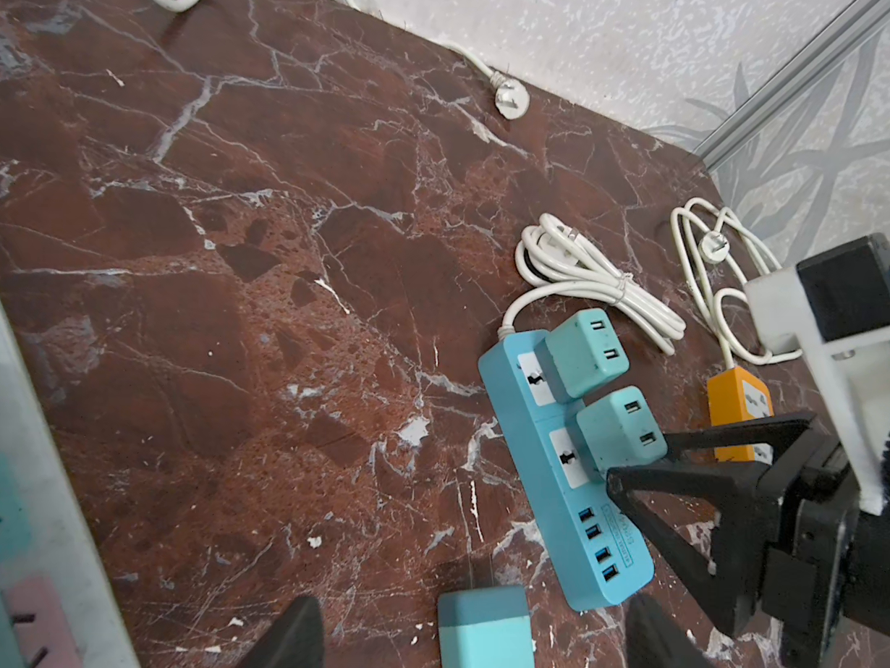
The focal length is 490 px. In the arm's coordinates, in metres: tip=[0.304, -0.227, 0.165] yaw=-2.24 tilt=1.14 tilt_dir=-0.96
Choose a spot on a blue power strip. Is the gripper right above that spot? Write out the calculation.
Blue power strip: pixel (600, 554)
Where the gripper would land: (280, 660)
Gap right in the image ≈ 0.163 m
Gap up in the image ≈ 0.051 m
Image right, in the arm's axes = (cos(yaw), sin(yaw)) = (cos(-2.24), sin(-2.24)) = (-0.620, -0.784)
Image up, in the arm's axes = (-sin(yaw), cos(yaw)) = (0.784, -0.620)
Move = gap right × image right + gap up × image up = 0.163 × (-0.620, -0.784) + 0.051 × (0.784, -0.620) = (-0.061, -0.159) m
New position = tip + move = (0.304, -0.227) + (-0.061, -0.159) = (0.243, -0.386) m
Length of the move = √((-0.061)² + (-0.159)²) = 0.170 m
Lined up (within 0.02 m)? 0.170 ≥ 0.02, so no
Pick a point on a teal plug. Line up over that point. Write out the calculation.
Teal plug: pixel (619, 428)
Where the gripper would land: (280, 660)
Gap right in the image ≈ 0.142 m
Gap up in the image ≈ 0.102 m
Image right, in the arm's axes = (cos(yaw), sin(yaw)) = (cos(-2.24), sin(-2.24)) = (-0.620, -0.784)
Image up, in the arm's axes = (-sin(yaw), cos(yaw)) = (0.784, -0.620)
Move = gap right × image right + gap up × image up = 0.142 × (-0.620, -0.784) + 0.102 × (0.784, -0.620) = (-0.008, -0.175) m
New position = tip + move = (0.304, -0.227) + (-0.008, -0.175) = (0.296, -0.402) m
Length of the move = √((-0.008)² + (-0.175)²) = 0.175 m
Already lined up (within 0.02 m)? 0.175 ≥ 0.02, so no
